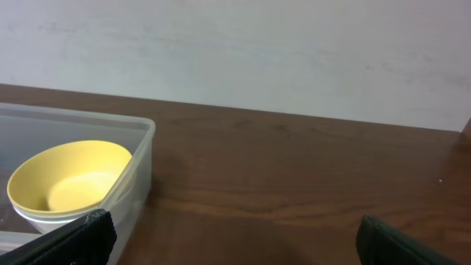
> left/right distance from the fingertips to the yellow bowl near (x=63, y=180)
[A] left 0.208 m [B] right 0.208 m
[A] left 0.208 m
